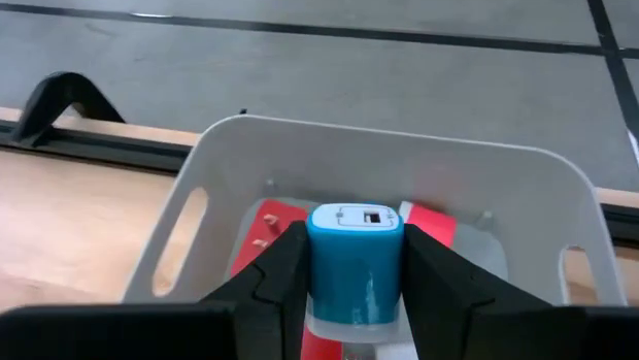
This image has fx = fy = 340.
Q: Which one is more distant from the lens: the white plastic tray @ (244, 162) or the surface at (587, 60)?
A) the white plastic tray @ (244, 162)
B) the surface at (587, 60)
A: B
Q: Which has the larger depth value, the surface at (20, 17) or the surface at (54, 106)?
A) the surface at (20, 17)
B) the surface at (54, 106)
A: A
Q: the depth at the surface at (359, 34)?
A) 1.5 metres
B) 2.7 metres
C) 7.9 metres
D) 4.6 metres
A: A
